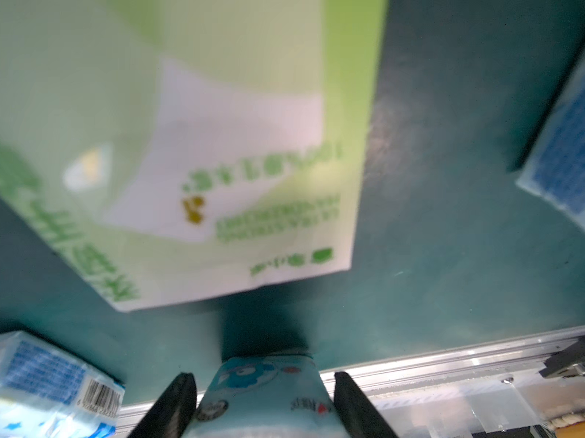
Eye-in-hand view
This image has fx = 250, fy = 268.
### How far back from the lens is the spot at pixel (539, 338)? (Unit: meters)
Looks like 0.201 m.

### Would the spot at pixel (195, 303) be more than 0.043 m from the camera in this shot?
Yes

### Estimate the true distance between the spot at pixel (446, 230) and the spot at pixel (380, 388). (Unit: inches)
I'd say 7.6 in.

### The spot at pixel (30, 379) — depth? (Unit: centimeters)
8.5 cm from the camera.

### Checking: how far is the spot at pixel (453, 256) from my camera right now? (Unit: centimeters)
It's about 10.8 cm away.

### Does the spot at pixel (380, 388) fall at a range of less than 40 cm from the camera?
Yes

